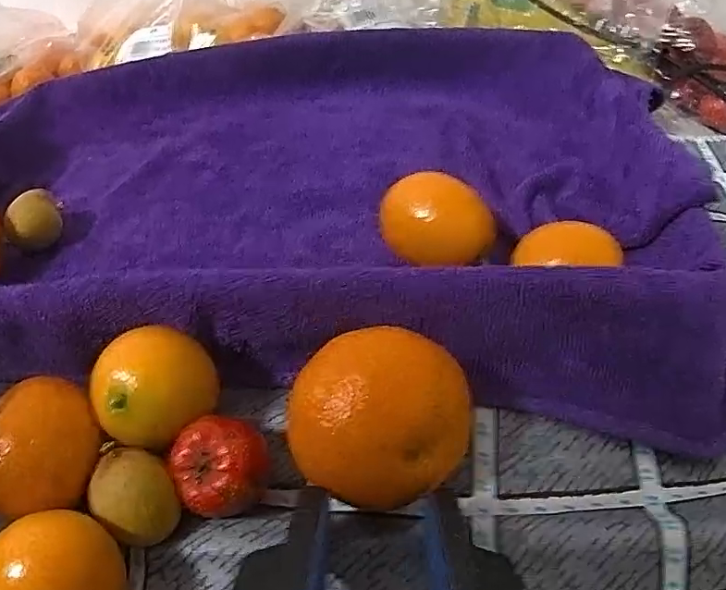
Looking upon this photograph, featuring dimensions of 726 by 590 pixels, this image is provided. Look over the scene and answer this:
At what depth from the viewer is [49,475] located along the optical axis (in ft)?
0.381

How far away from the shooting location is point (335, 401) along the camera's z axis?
0.113 m

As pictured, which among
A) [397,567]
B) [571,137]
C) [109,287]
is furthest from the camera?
[571,137]

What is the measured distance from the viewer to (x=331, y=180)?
23.2cm

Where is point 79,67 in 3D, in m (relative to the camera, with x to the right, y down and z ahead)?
(-0.223, -0.186, 0.388)

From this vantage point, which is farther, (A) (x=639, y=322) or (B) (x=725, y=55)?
(B) (x=725, y=55)

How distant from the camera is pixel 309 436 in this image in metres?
0.114

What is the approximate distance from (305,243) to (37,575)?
0.457 feet

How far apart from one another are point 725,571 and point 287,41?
30.4 cm

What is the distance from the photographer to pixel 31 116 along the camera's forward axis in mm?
292

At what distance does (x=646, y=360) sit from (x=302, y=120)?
0.209 m

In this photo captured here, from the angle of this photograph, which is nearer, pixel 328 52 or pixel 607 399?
pixel 607 399

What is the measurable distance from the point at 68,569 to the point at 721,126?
34.2cm

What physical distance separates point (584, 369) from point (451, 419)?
0.041m

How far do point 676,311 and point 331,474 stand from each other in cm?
9.1

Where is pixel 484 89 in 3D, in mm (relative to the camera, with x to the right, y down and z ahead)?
(62, -108, 279)

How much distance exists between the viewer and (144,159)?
0.880 ft

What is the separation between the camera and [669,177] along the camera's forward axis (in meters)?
0.163

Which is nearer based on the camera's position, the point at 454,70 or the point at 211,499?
the point at 211,499

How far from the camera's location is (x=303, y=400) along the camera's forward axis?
0.118 m

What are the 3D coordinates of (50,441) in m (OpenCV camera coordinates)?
(-0.076, 0.033, 0.119)

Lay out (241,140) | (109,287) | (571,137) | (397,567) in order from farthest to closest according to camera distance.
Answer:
(241,140) > (571,137) > (109,287) > (397,567)

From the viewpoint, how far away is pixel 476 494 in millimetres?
130
